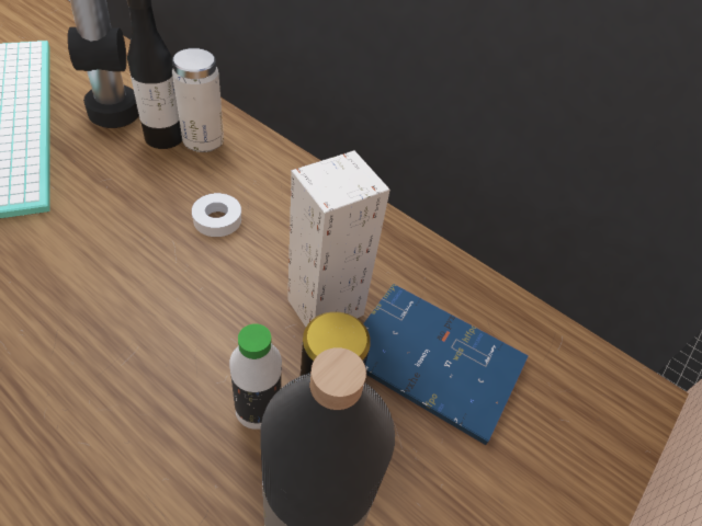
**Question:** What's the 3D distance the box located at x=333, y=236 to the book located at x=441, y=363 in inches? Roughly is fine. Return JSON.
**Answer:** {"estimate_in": 9}

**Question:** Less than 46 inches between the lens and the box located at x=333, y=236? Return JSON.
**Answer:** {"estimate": true}

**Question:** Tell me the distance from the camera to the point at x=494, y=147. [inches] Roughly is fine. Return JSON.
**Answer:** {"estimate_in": 40}

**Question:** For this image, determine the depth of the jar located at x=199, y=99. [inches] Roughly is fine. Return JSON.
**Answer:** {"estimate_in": 32}

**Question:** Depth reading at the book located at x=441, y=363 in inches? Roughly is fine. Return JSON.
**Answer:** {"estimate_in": 26}

